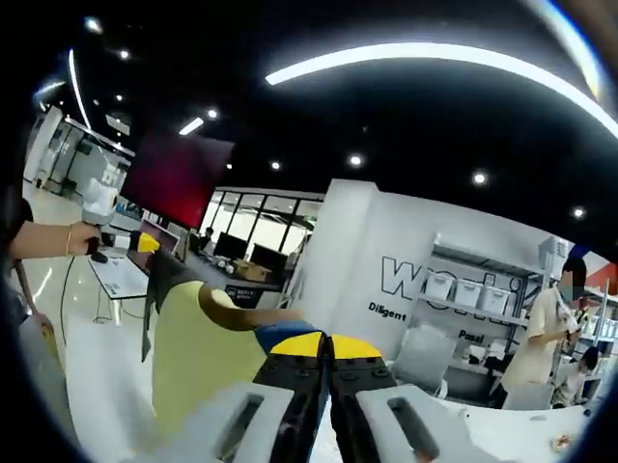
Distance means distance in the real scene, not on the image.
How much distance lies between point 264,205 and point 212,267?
280.6cm

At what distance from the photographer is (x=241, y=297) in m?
2.347

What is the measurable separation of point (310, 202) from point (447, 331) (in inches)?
134.92

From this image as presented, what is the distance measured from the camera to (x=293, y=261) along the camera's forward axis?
284.1 cm

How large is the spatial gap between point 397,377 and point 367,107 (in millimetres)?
2970

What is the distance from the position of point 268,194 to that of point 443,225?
154.31 inches

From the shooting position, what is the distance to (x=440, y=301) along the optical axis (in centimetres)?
168.0

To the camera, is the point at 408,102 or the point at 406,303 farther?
the point at 406,303

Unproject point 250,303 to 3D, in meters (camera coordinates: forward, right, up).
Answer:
(2.464, -0.893, -0.816)

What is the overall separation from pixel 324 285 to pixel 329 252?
0.460 metres

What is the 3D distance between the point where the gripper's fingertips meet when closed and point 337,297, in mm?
2600

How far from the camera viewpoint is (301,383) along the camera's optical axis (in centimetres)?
6.2

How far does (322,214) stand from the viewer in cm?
307.8

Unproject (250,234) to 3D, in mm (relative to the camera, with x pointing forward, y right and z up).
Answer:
(4700, -1645, 138)

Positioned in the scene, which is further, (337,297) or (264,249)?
(264,249)

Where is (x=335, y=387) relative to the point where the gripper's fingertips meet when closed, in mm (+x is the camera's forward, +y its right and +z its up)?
(-66, -5, 1)

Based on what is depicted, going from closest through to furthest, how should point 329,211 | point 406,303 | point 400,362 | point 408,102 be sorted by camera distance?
1. point 400,362
2. point 408,102
3. point 406,303
4. point 329,211

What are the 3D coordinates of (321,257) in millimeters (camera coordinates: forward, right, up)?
(2872, 24, -232)

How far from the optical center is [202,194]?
2.143ft

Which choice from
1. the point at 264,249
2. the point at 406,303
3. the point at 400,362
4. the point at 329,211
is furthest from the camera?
the point at 264,249

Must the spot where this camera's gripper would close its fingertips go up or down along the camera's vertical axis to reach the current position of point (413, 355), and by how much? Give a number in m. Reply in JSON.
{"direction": "down", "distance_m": 0.923}

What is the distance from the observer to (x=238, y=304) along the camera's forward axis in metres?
2.336

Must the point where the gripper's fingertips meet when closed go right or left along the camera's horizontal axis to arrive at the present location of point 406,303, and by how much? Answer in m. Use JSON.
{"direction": "right", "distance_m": 1.114}

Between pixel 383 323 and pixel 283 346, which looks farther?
pixel 383 323

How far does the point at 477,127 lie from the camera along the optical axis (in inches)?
62.80

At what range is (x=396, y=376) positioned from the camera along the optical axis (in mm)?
1364

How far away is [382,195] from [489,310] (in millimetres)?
2202
